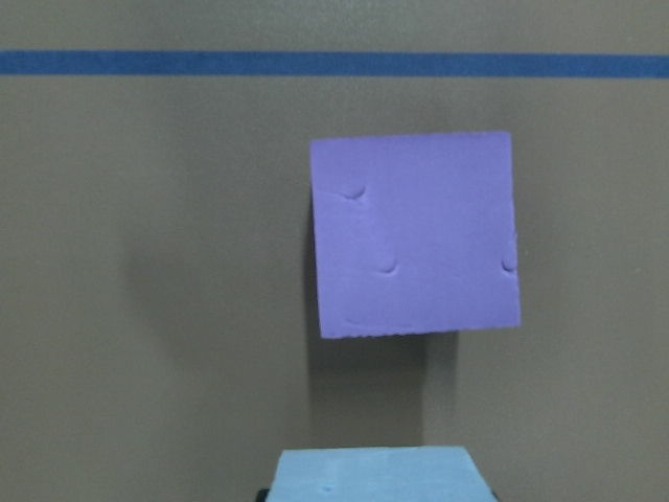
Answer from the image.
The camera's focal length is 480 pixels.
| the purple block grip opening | 0.06 meters. |
